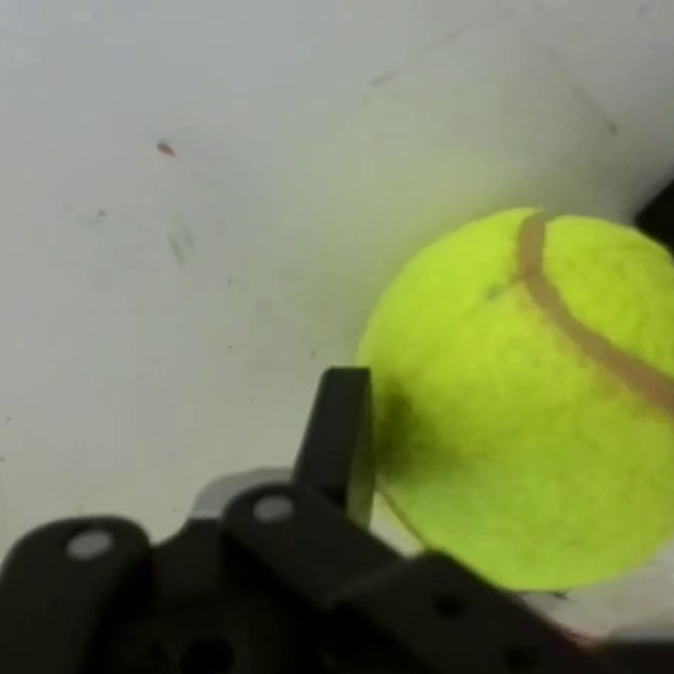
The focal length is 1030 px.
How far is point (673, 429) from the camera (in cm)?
15.9
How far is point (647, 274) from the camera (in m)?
0.164
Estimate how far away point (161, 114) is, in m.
0.149
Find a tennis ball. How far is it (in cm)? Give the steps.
Pixel: (543, 358)
Edges: (522, 210), (574, 587)
Size in the image = sqrt((574 - 522)**2 + (587 - 210)**2) = 381 px
Real size ~ 6.2 cm
Distance from the camera = focal length * real size / size in the image = 1030 * 6.2 / 381 = 16.8 cm
